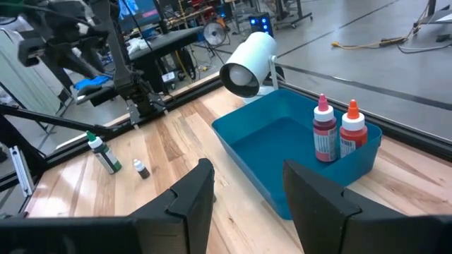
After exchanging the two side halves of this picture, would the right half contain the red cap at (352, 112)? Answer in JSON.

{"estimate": "no"}

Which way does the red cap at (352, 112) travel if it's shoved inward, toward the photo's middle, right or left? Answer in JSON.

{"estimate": "left"}

